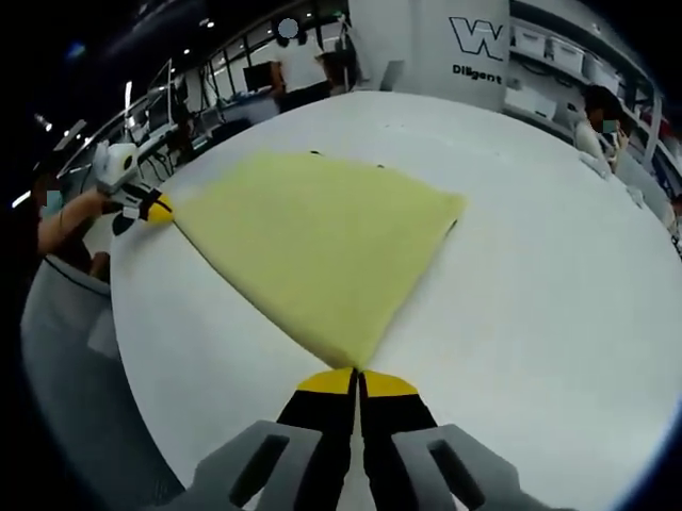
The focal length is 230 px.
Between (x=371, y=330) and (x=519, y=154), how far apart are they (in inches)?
18.47

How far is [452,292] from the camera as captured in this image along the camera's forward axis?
159 millimetres

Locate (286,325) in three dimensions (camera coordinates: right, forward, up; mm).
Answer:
(-48, 151, -42)

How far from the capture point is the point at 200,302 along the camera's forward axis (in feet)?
0.563

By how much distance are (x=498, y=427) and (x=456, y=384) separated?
0.149ft

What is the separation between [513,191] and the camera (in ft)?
0.791

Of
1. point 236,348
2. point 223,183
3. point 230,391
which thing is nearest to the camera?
point 230,391

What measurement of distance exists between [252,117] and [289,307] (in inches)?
99.04

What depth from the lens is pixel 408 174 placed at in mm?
270

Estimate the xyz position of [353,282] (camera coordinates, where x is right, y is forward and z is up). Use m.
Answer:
(0.000, 0.164, -0.012)

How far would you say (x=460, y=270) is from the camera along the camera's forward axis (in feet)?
0.559

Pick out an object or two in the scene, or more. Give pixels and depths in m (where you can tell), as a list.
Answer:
- cloth (321, 246): 0.191 m
- large letter logo (466, 40)

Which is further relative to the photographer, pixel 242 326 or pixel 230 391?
pixel 242 326

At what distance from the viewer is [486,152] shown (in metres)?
0.321

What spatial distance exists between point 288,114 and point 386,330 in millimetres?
789

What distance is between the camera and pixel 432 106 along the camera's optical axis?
1.877 ft

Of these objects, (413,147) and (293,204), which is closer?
(293,204)

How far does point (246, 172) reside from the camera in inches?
12.30
